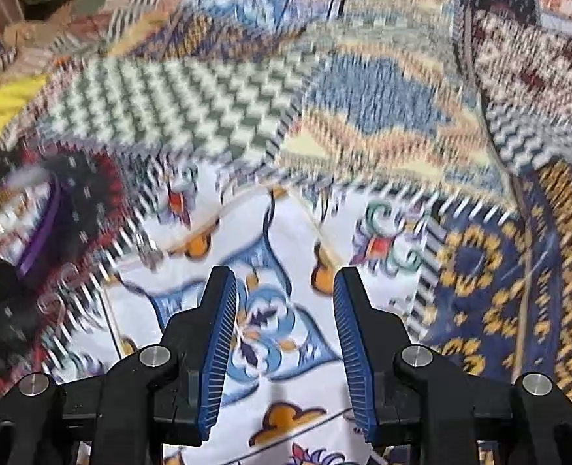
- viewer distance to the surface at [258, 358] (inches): 8.8
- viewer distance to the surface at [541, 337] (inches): 6.7
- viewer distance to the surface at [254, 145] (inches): 11.0
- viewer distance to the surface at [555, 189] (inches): 9.6
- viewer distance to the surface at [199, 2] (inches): 19.8
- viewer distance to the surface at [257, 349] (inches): 9.0
